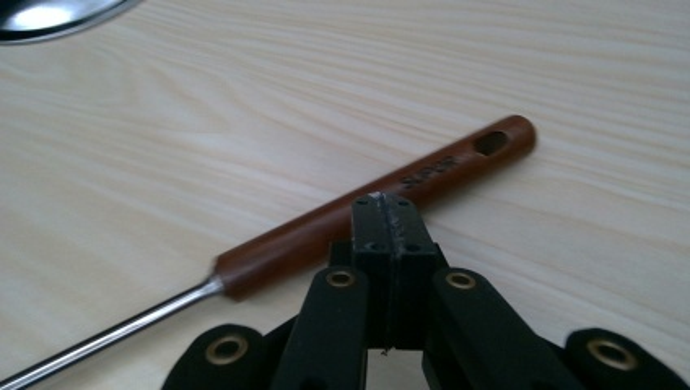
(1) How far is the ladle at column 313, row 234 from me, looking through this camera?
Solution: ~10.1 centimeters
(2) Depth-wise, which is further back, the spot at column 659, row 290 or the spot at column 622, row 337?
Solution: the spot at column 659, row 290
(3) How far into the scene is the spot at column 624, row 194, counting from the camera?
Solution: ~13.1 centimeters
